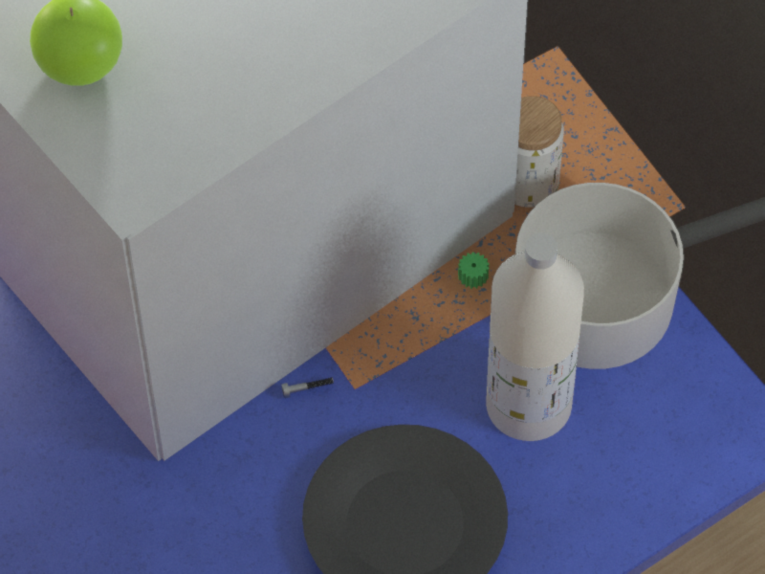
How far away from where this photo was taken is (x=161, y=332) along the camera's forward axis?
8.902 ft

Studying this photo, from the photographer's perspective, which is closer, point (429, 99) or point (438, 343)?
point (429, 99)

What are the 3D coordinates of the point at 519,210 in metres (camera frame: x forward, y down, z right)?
(3.067, -0.081, 0.146)

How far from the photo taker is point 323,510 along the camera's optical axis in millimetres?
2878

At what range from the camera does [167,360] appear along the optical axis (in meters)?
2.764

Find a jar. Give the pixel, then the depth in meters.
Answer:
(538,151), 2.975 meters

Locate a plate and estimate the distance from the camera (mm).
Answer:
(404, 505), 2890 mm

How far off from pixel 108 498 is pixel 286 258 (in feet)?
1.070

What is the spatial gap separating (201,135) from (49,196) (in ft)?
0.554

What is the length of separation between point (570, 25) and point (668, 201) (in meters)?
0.637

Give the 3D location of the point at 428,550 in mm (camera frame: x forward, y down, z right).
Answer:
(2865, 262, 46)

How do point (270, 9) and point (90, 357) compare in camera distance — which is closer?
point (270, 9)

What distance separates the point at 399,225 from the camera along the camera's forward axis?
2.893 metres

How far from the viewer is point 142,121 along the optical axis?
2608mm

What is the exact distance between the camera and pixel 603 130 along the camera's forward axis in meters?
3.117

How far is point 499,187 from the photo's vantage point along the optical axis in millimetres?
2990

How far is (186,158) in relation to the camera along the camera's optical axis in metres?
2.588

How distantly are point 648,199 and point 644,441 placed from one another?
0.818ft
